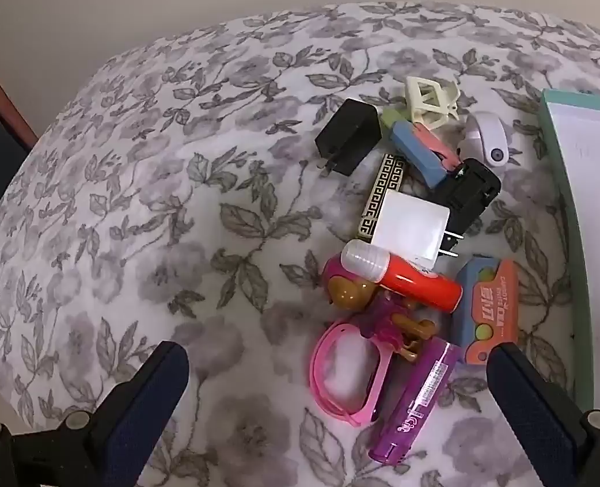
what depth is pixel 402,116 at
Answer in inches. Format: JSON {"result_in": 11}
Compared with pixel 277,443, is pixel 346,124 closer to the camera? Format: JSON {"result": false}
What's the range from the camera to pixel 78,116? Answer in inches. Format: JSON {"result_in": 22}
